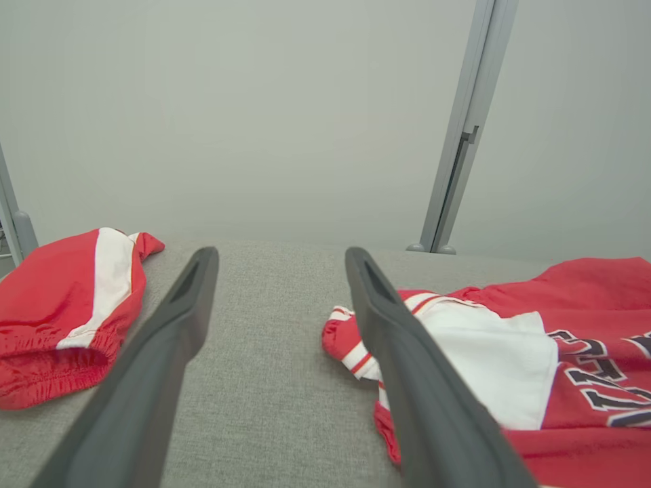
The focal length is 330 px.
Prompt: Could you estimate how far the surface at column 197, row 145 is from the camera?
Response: 65.7 cm

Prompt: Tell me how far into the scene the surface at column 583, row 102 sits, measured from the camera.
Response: 63.4 cm

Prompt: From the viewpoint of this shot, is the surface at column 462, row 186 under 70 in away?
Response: yes

